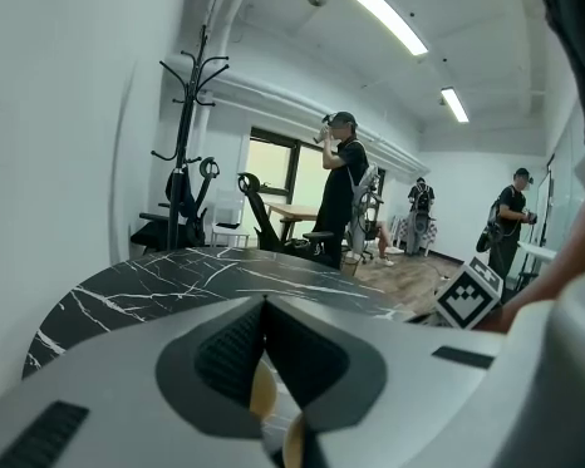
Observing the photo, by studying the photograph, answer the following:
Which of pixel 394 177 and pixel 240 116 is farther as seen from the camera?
pixel 394 177

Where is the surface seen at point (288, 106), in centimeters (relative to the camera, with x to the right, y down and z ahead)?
(-0.8, -153.5, 195.6)

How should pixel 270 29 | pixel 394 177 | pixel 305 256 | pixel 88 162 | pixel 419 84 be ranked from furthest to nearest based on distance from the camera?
1. pixel 394 177
2. pixel 419 84
3. pixel 270 29
4. pixel 305 256
5. pixel 88 162

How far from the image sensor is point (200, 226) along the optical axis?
1.487 m

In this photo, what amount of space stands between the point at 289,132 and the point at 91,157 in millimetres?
2708

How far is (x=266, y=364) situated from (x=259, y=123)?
2.709m

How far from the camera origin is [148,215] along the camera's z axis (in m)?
1.103

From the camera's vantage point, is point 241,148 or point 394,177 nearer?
point 241,148

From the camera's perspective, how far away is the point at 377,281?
8.041 feet

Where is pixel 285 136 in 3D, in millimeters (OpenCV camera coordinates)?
(-74, -1525, 2694)

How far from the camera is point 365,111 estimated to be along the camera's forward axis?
3.046m

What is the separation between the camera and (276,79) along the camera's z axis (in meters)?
1.999

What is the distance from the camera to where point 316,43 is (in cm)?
207.5

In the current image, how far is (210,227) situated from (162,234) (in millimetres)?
965

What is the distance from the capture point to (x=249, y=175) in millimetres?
1342

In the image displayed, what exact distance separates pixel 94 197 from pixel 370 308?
102.6 cm

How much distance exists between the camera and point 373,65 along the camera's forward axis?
242.2cm

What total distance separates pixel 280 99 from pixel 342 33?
1596 mm

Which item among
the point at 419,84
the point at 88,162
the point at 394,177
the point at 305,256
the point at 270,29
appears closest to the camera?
the point at 88,162

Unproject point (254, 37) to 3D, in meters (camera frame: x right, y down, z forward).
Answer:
(-0.401, -2.587, 1.640)

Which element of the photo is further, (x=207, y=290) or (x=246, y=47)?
(x=246, y=47)

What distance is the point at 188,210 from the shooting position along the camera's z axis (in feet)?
3.036

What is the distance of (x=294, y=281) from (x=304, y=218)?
60.57 inches
